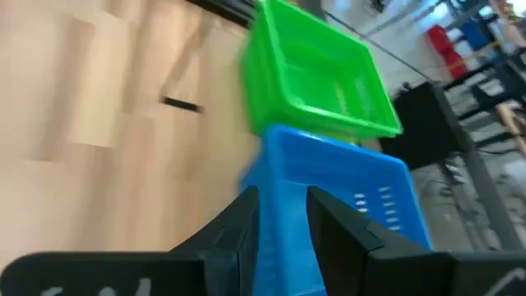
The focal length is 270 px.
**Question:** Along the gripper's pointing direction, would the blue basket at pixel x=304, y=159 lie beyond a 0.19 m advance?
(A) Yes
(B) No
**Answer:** (B) No

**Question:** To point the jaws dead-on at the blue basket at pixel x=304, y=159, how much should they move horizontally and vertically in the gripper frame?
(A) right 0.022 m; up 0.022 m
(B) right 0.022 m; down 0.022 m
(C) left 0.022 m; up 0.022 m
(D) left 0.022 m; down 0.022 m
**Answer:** (B) right 0.022 m; down 0.022 m

